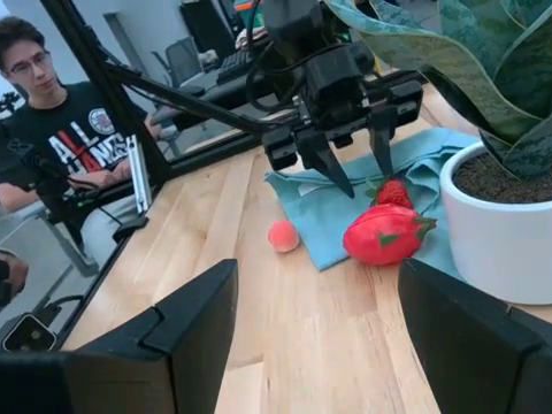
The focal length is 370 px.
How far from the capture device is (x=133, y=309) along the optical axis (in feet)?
1.380

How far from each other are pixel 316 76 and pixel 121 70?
433 millimetres

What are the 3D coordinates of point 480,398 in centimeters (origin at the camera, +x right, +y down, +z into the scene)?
(3.9, 3.7, 7.0)

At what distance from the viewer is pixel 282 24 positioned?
1.248 feet

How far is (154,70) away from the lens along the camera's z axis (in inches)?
173.22

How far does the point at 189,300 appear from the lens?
76 mm

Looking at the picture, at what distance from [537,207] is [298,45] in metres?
0.294

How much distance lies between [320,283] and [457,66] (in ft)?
0.699

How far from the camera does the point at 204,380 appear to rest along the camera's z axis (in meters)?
0.074

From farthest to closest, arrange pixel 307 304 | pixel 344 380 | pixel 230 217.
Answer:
pixel 230 217 → pixel 307 304 → pixel 344 380

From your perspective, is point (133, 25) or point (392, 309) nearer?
point (392, 309)

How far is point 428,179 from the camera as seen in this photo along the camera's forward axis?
1.192ft

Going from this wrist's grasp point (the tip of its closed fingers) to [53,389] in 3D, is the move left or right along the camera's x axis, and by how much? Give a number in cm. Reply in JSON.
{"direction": "left", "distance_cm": 3.4}

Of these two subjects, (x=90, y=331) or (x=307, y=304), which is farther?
(x=90, y=331)

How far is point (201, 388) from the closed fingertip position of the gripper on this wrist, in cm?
4.9

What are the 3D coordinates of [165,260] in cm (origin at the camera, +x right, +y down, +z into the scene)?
(-14.4, 7.0, 48.9)

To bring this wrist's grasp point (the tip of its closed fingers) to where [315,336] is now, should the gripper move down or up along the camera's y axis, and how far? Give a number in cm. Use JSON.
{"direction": "down", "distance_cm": 7.9}

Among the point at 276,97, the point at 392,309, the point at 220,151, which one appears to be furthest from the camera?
the point at 276,97

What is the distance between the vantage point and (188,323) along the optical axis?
66 millimetres

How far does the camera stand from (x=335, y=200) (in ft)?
1.391

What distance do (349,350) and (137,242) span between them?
16.41 inches

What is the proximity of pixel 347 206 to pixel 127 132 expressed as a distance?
47.8 cm

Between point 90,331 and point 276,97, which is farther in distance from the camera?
point 276,97

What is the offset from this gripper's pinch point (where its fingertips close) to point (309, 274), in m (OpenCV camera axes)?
(0.018, 0.043, 0.236)

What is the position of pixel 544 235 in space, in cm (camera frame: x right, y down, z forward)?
(14.7, 1.5, 19.9)

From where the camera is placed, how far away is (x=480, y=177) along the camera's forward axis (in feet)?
0.794

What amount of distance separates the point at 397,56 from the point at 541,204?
11.2cm
